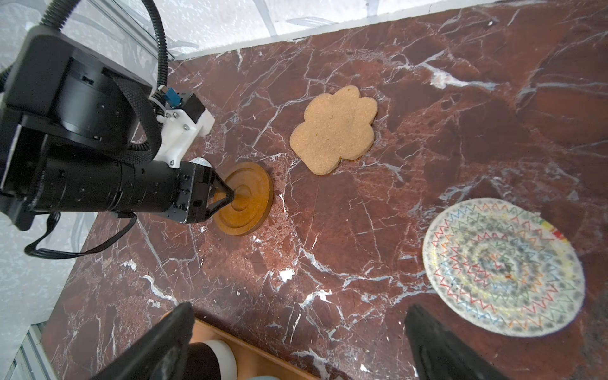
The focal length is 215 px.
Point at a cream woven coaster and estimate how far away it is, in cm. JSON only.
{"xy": [503, 267], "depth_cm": 18.3}
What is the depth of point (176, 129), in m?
0.249
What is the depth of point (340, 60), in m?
0.337
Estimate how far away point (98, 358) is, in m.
0.381
